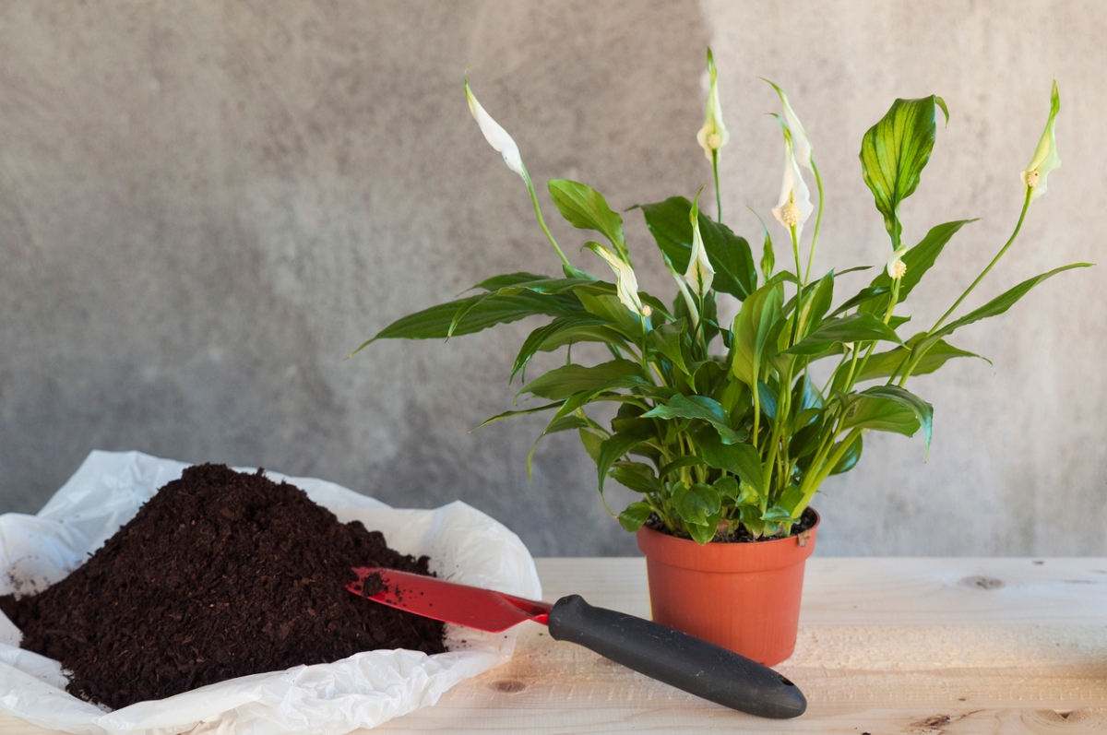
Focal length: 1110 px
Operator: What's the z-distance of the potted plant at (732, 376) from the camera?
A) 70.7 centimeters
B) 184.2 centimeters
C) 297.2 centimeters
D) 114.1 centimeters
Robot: A)
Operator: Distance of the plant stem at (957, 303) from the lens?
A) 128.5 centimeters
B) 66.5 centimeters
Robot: B)
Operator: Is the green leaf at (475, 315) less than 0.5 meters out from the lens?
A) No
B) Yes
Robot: A)
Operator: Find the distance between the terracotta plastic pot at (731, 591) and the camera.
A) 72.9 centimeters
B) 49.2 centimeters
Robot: A)
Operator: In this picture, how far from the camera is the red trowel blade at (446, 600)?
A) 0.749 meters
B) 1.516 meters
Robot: A)
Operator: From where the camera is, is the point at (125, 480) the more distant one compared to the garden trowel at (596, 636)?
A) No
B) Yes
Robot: B)
